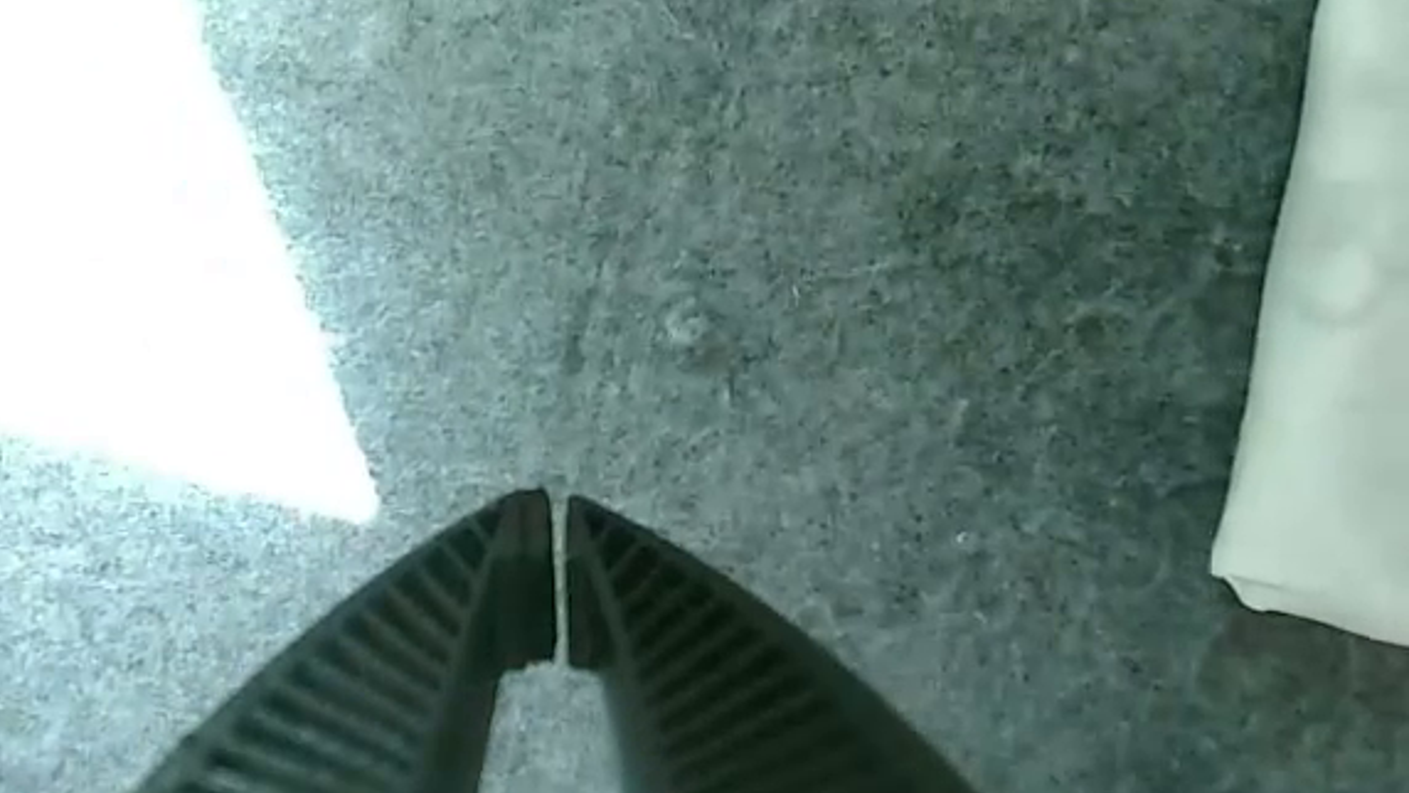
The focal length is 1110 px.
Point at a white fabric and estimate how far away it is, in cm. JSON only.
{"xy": [1314, 540], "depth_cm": 24.5}
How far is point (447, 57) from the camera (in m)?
0.272
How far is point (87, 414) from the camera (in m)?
0.279
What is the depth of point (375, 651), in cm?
10.2
